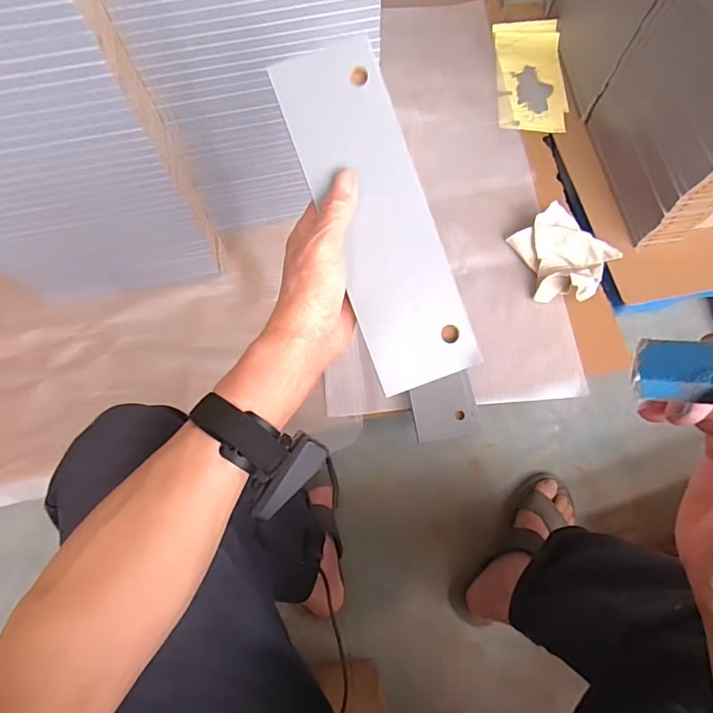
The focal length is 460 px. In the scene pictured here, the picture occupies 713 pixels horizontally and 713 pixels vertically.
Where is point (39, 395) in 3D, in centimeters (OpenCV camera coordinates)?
(-45.2, 5.6, 66.3)

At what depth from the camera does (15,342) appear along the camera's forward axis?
26.76 inches

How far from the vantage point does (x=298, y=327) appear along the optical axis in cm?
33.0

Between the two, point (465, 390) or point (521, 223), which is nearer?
point (465, 390)

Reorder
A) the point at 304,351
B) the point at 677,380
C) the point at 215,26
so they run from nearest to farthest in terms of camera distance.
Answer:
the point at 677,380 → the point at 304,351 → the point at 215,26

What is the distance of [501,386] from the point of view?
0.688 m

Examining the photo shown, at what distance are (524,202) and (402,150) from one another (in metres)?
0.510

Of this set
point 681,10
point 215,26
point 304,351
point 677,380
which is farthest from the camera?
point 681,10

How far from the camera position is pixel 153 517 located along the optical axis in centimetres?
27.3

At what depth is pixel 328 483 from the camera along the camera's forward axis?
0.751 meters

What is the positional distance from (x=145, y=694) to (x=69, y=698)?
0.106 m

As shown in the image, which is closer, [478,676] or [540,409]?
[478,676]

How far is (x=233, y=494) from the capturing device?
31.4 cm

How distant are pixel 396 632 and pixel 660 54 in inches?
36.97

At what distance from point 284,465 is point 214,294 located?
454 millimetres

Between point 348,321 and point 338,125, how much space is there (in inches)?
5.94

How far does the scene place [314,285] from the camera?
1.088 ft

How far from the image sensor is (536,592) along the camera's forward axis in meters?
0.556

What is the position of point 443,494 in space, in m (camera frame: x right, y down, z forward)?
(0.149, 0.237, 0.798)

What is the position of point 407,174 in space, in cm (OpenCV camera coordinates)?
(4.0, -14.1, 35.9)

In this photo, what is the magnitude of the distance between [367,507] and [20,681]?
617mm

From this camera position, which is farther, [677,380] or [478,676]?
[478,676]

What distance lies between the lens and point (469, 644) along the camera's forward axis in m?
0.720
